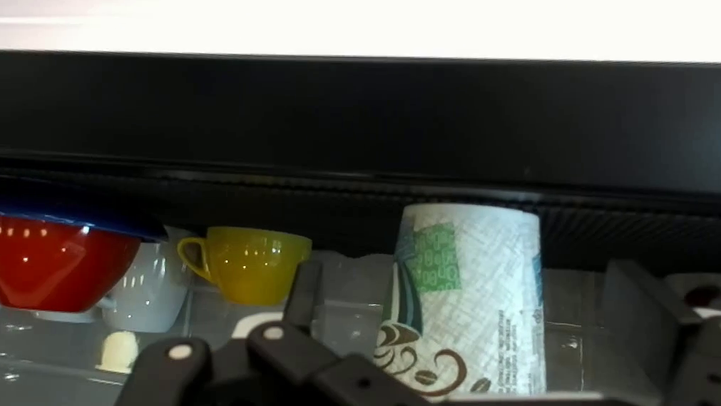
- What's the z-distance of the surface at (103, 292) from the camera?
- About 33.5 cm
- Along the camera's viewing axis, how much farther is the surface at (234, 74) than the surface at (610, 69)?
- About 3.1 cm
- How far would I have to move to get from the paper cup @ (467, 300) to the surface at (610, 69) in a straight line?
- About 10.0 cm
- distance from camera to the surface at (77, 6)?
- About 66.2 cm
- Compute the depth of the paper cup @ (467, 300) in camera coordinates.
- About 20.3 cm
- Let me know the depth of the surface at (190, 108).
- About 22.2 cm
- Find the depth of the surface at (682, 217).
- About 20.1 cm
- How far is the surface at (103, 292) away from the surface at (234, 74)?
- About 19.5 cm
